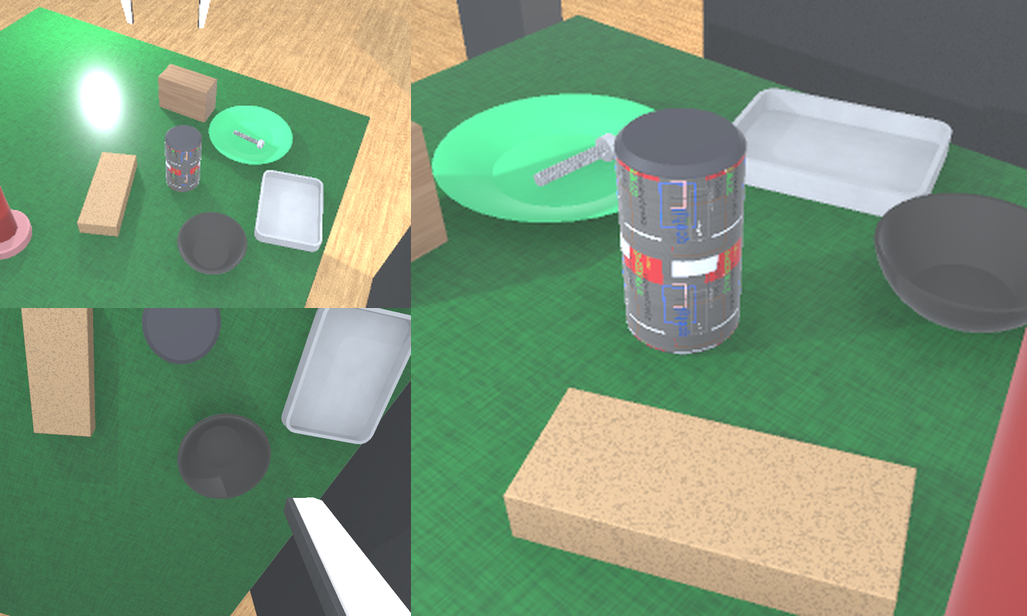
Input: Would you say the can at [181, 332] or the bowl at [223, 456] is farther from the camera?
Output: bowl
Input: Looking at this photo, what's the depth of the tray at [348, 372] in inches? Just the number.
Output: 17.2
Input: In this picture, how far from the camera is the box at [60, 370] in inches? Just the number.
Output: 14.7
